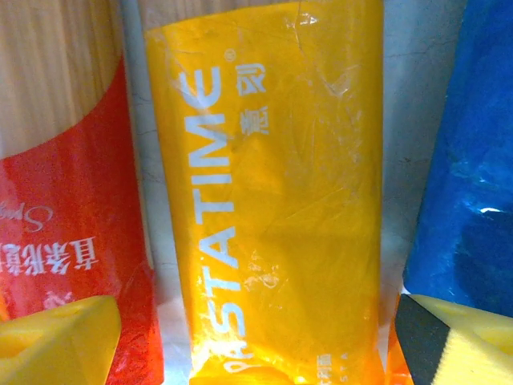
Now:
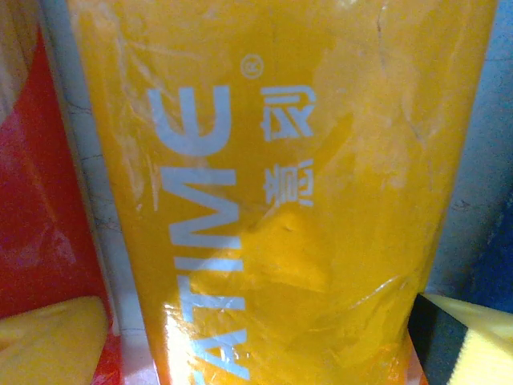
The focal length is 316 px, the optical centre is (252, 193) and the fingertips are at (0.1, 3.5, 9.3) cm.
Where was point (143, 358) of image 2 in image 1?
[172, 289]
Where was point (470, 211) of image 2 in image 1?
[412, 165]
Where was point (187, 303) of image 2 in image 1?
[199, 209]
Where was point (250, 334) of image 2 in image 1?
[237, 229]
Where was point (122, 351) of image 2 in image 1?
[157, 283]
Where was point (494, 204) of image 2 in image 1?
[429, 160]
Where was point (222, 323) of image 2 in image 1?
[220, 222]
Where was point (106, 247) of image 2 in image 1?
[148, 198]
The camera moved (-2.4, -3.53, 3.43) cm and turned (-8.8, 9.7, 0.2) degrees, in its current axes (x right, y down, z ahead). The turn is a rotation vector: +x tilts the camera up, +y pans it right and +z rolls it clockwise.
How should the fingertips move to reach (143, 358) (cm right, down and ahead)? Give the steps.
Same point in image 1: (172, 289)
Lens distortion: small
Without the rotation = (172, 289) rotated by (8.8, -9.7, -0.2) degrees = (116, 242)
Shift in y = 242 - 358 = -116 px
Pixels from centre = 242 - 193 = 49 px
Depth = (focal length * move down - pixels from centre * move ahead) / shift = (316 * (-3.53) - 49 * 3.43) / (-116) = (-1115.48 - 168.07) / (-116) = -1283.55 / (-116) = 11.1 cm
Right of the camera = (x - centre x) * depth / focal length = (143 - 252) * 11.1 / 316 = -3.8 cm
Down from the camera = (y - centre y) * depth / focal length = (358 - 193) * 11.1 / 316 = 5.8 cm
From the fingertips = (right, down, depth) - fingertips = (-3.8, 5.8, 11.1) - (0.1, 3.5, 9.3) = (-3.9, 2.3, 1.8) cm
Would the fingertips close on that exact spot? no
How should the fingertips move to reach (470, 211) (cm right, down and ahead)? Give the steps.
Same point in image 1: (412, 165)
Lens distortion: small
Without the rotation = (412, 165) rotated by (8.8, -9.7, -0.2) degrees = (352, 118)
Shift in x = 352 - 470 = -118 px
Pixels from centre = 352 - 252 = 100 px
Depth = (focal length * move right - pixels from centre * move ahead) / shift = (316 * (-2.4) - 100 * 3.43) / (-118) = (-758.4 - 343) / (-118) = -1101.4 / (-118) = 9.3 cm
Right of the camera = (x - centre x) * depth / focal length = (470 - 252) * 9.3 / 316 = 6.4 cm
Down from the camera = (y - centre y) * depth / focal length = (211 - 193) * 9.3 / 316 = 0.5 cm
From the fingertips = (right, down, depth) - fingertips = (6.4, 0.5, 9.3) - (0.1, 3.5, 9.3) = (6.3, -3.0, 0.0) cm
Would the fingertips close on that exact spot? no
